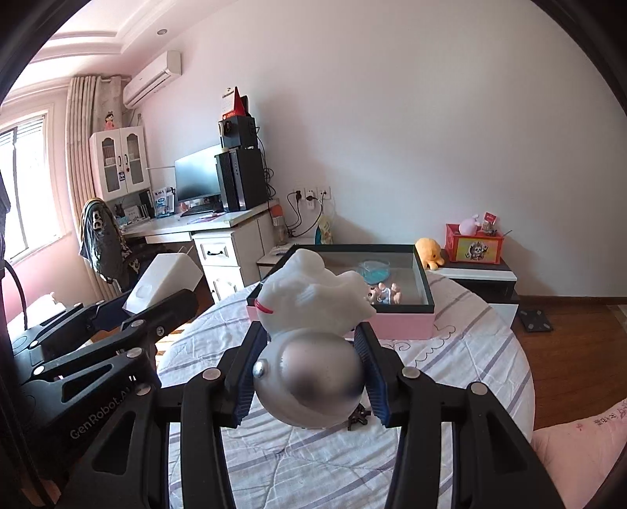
quick check: the blue dish at 374,271 or point 131,219 closer to cam? Answer in a sentence.
Out of the blue dish at 374,271 and point 131,219, closest to the camera is the blue dish at 374,271.

what is distance of the small doll at 384,294 to the camera
Answer in a sentence.
The camera is separated from the small doll at 384,294 by 0.4m.

depth of the white figurine toy at 309,309
Answer in a sentence.
The camera sees the white figurine toy at 309,309 at a depth of 0.1m.

What distance is there between point 189,166 and the small doll at 384,294? Answer in a sentence.
A straight line from point 189,166 to the small doll at 384,294 would be 1.8m long.

Can you tell how far point 290,146 is from the camera? Answer in a sentence.
Relative to the camera, point 290,146 sits at a depth of 1.4m.

For point 189,166 and point 245,428, how much farther from the camera is the first? Answer in a sentence.
Along the optical axis, point 189,166 is offset behind point 245,428 by 1.3m.

